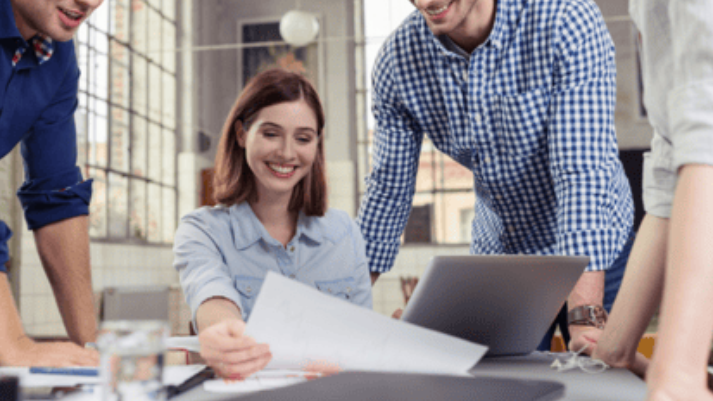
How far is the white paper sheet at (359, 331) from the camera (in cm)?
81.7
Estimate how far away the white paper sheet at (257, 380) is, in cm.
84.8
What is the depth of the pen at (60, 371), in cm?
86.8
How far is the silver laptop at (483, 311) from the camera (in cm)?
99.1
